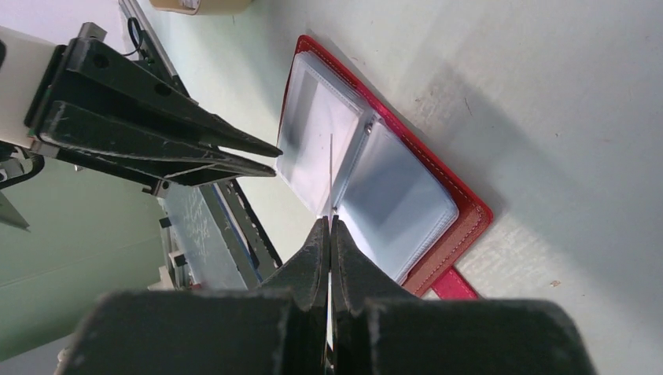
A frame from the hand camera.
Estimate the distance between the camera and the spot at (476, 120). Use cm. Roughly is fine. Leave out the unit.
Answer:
14
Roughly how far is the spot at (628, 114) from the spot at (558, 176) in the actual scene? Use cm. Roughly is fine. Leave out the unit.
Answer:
3
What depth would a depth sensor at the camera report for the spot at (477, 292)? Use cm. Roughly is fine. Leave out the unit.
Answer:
16
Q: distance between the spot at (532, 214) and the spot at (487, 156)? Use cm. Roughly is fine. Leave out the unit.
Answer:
3
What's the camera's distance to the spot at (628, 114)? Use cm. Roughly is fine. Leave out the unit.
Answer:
10
